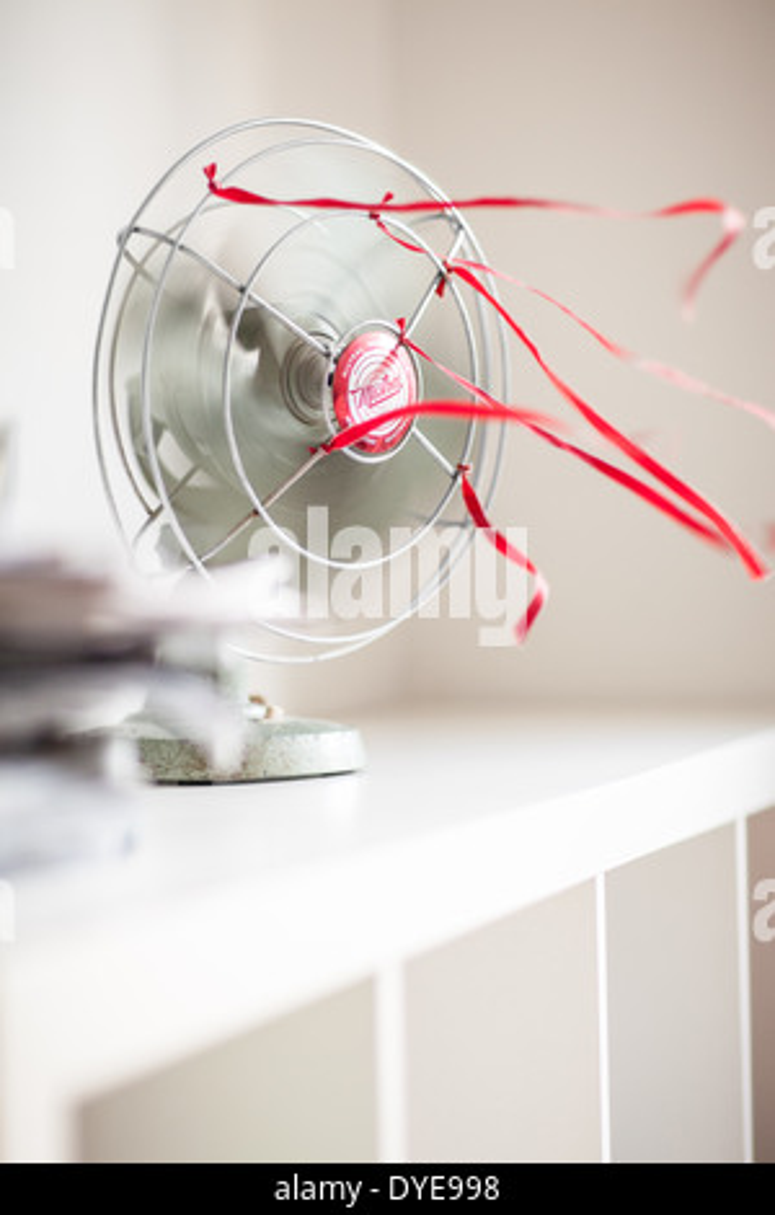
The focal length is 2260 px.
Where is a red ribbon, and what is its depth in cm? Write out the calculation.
Pixel: (520, 202)
Edge pixels: (210, 187), (737, 233)
Size in pixels = √((737 - 210)² + (233 - 187)²) = 529 px
Actual size ≈ 24.0 cm
Distance from the camera = focal length · actual size / size in pixels = 2260 · 24.0 / 529 = 102.5 cm
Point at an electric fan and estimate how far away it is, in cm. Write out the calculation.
Pixel: (282, 389)
Edge pixels: (288, 120), (298, 771)
Size in pixels = √((298 - 288)² + (771 - 120)²) = 651 px
Actual size ≈ 32.8 cm
Distance from the camera = focal length · actual size / size in pixels = 2260 · 32.8 / 651 = 113.9 cm
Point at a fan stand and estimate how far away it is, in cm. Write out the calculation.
Pixel: (259, 750)
Edge pixels: (138, 753), (362, 748)
Size in pixels = √((362 - 138)² + (753 - 748)²) = 224 px
Actual size ≈ 11.1 cm
Distance from the camera = focal length · actual size / size in pixels = 2260 · 11.1 / 224 = 112.0 cm
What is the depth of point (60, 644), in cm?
86.5
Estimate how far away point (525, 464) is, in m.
1.621
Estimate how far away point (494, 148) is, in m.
1.622
